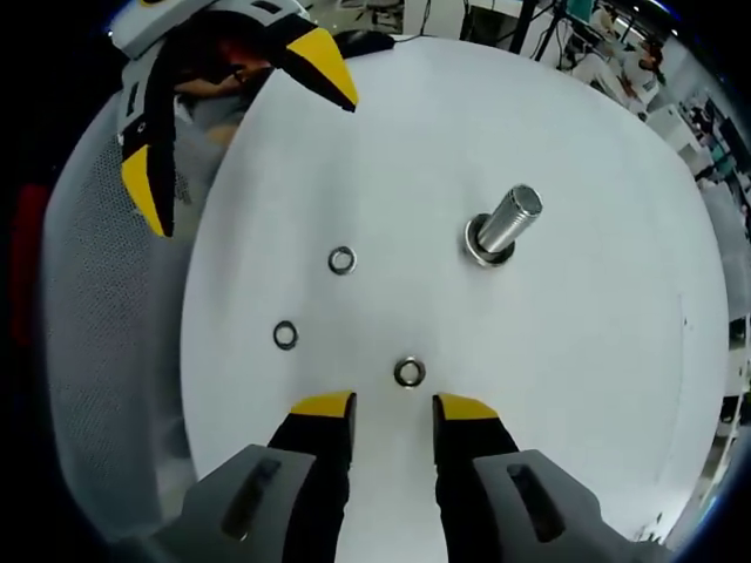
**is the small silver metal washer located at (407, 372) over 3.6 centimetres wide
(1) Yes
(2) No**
(2) No

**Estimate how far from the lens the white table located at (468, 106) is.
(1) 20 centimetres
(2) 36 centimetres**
(1) 20 centimetres

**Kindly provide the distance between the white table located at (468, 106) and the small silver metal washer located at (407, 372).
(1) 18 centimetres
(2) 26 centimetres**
(2) 26 centimetres

